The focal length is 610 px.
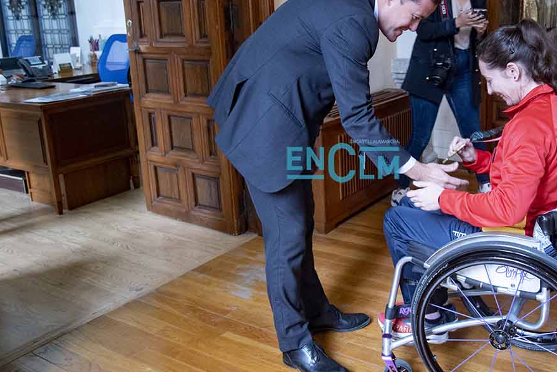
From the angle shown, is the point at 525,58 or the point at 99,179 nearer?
the point at 525,58

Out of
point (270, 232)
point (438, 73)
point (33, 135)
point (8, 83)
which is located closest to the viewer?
point (270, 232)

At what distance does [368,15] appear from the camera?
5.49ft

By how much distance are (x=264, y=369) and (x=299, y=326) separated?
0.68ft

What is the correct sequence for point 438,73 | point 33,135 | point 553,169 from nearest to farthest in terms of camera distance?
1. point 553,169
2. point 438,73
3. point 33,135

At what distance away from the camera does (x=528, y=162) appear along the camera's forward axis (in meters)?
1.54

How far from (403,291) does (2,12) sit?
647 centimetres

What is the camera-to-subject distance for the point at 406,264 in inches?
74.3

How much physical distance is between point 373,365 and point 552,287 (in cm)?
77

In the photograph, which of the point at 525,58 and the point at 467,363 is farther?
the point at 467,363

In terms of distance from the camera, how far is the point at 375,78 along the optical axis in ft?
12.7

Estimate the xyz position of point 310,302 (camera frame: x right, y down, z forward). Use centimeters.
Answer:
(12, 42, 221)

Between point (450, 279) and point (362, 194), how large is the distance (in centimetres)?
182

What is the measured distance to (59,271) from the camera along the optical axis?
3026mm

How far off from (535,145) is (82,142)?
3.04 meters

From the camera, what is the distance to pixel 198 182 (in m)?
3.40

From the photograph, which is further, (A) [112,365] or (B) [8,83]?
(B) [8,83]

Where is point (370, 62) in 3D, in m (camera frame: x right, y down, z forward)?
(0.58, -0.77, 3.74)

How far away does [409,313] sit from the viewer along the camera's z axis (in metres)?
1.99

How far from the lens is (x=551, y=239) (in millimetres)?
1573

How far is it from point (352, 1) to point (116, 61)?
12.2ft

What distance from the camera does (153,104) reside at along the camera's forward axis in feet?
11.4

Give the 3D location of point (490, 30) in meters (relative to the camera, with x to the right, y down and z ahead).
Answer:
(1.36, -1.00, 3.75)
